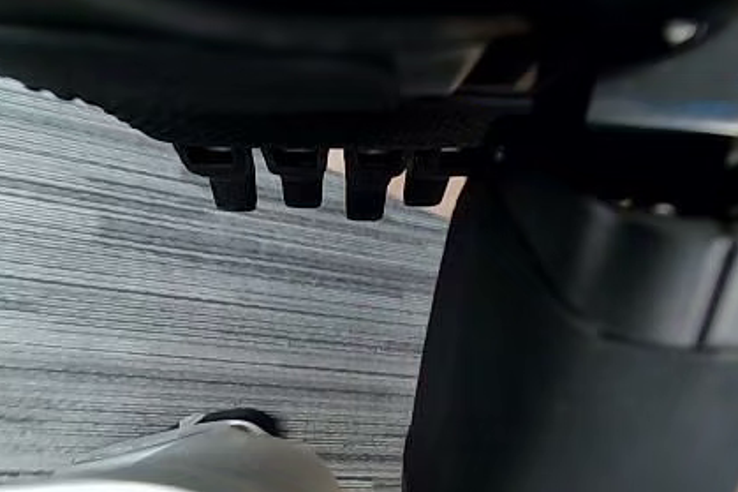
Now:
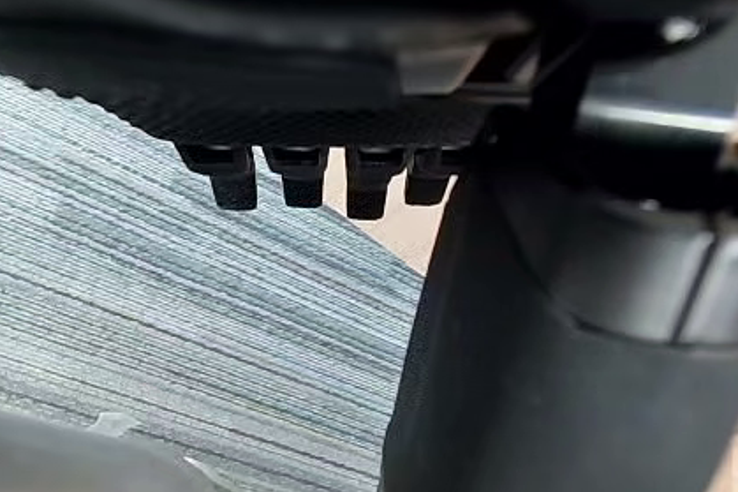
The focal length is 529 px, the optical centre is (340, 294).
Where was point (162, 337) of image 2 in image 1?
[209, 306]
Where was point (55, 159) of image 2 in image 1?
[84, 181]
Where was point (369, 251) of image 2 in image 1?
hidden
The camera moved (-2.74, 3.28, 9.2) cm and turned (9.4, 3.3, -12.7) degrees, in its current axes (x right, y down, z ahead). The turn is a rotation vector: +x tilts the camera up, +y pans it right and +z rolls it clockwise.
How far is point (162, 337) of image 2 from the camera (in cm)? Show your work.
Match in image 1: (209, 306)
Lens distortion: small
With the camera's turn undone = (209, 306) rotated by (-9.4, -3.3, 12.7) degrees = (165, 360)
Disparity in y = 360 - 337 = 23 px
Pixels from centre = 360 - 294 = 66 px
Depth = (focal length * move down - pixels from centre * move ahead) / disparity = (529 * 3.28 - 66 * 9.2) / 23 = (1735.12 - 607.2) / 23 = 1127.92 / 23 = 49.0 cm
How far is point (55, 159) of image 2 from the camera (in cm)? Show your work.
Match in image 1: (84, 181)
Lens distortion: small
With the camera's turn undone = (84, 181) rotated by (-9.4, -3.3, 12.7) degrees = (76, 211)
Disparity in y = 211 - 159 = 52 px
Pixels from centre = 211 - 294 = -83 px
Depth = (focal length * move down - pixels from centre * move ahead) / disparity = (529 * 3.28 - (-83) * 9.2) / 52 = (1735.12 - (-763.6)) / 52 = 2498.72 / 52 = 48.1 cm
